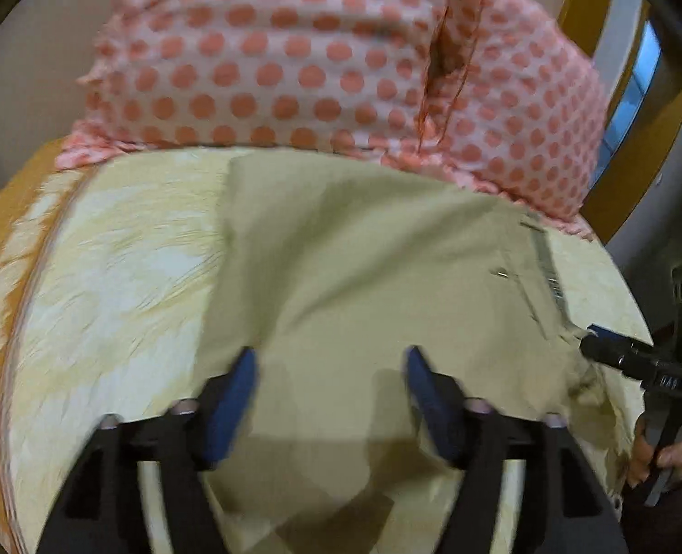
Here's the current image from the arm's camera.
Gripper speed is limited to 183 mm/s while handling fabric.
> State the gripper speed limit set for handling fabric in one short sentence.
The gripper speed limit is 183 mm/s.
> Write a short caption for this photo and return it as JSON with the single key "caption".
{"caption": "A khaki garment spread out on a bed, seen from above a black gripper"}
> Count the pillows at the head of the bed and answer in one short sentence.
There are two pillows.
> What's the length of the vector from the pale yellow patterned bedspread at pixel (127, 267) to point (337, 233) in centimeters?
14.6 centimeters
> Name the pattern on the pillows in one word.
Dotted
> Tell me the distance from the viewpoint to the pale yellow patterned bedspread at pixel (127, 267). (in centimeters)
15.0 centimeters
